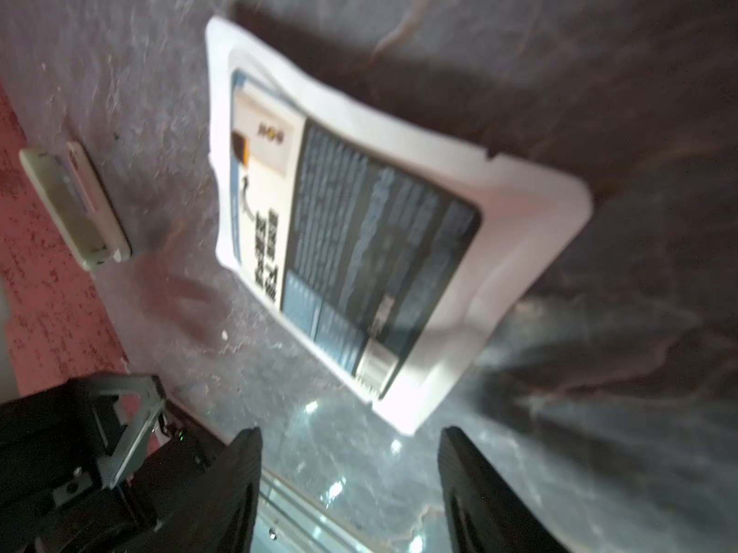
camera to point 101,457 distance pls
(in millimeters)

178 millimeters.

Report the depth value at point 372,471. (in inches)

Depth: 6.2 inches.

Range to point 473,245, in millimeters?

The depth is 76 millimeters.

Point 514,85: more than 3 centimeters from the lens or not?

yes

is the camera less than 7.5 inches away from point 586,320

yes

